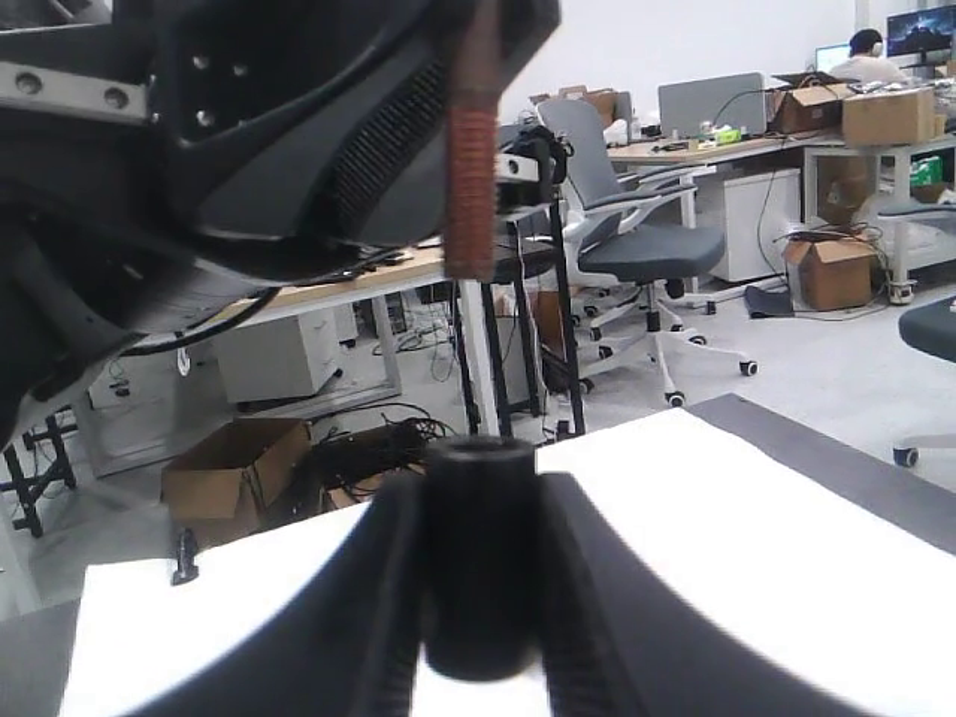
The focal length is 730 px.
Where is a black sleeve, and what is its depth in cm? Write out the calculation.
Pixel: (480, 590)
Edge pixels: (479, 436), (482, 681)
Size in the image = √((482 − 479)² + (681 − 436)²) = 245 px
Real size ≈ 3.4 cm
Depth = focal length × real size ÷ size in the image = 730 × 3.4 ÷ 245 = 10.1 cm
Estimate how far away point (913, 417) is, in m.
2.119
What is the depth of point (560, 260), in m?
2.237
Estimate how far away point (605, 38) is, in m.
4.399
